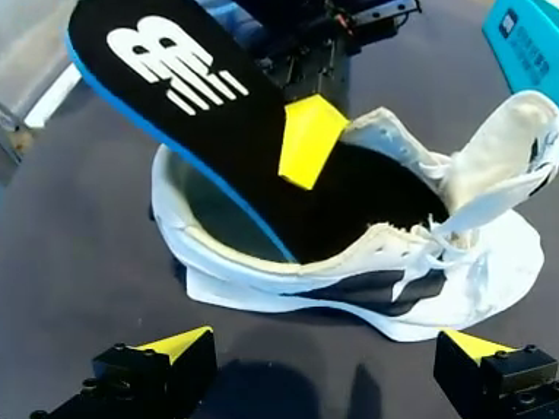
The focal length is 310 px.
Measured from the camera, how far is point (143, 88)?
93 mm

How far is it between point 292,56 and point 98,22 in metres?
0.12

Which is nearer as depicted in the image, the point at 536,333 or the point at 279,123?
the point at 279,123

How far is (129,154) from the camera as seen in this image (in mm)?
284

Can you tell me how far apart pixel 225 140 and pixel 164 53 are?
43mm

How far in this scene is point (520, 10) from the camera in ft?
1.02

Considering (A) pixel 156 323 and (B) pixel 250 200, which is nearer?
(B) pixel 250 200

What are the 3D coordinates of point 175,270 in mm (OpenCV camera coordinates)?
(-82, 47, 229)

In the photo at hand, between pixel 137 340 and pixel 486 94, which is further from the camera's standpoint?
pixel 486 94

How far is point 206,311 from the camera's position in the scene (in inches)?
8.47

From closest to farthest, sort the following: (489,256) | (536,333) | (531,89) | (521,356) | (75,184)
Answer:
(521,356) → (489,256) → (536,333) → (75,184) → (531,89)

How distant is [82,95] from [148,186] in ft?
0.69

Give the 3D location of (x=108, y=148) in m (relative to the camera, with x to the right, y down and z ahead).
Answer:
(-0.185, -0.066, 0.289)

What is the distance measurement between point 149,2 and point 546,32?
477 millimetres

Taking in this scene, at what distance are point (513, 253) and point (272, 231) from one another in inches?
7.06

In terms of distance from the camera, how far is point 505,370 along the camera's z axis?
5.5 cm

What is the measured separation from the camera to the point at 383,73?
1.134 ft

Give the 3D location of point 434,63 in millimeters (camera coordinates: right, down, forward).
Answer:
(215, -216, 368)

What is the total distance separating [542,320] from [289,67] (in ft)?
1.01

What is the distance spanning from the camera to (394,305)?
0.17m

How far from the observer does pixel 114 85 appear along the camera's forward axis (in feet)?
0.28

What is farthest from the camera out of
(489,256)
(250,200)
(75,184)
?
(75,184)

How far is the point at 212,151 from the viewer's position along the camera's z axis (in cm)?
11.3
